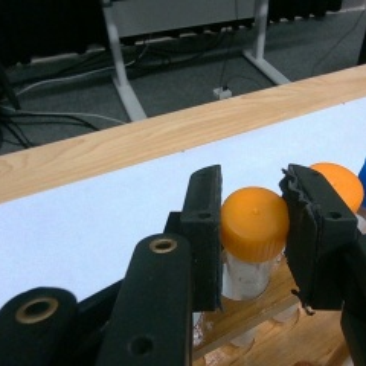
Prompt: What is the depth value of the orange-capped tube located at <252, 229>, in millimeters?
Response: about 84 mm

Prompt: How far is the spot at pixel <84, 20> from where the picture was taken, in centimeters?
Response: about 185.8 cm

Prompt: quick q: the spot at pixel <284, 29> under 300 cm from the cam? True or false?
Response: true

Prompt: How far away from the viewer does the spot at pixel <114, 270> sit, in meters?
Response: about 0.230 m

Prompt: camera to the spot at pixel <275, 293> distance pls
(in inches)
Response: about 4.8 in

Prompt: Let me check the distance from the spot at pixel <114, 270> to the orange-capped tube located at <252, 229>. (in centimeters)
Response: about 16.6 cm

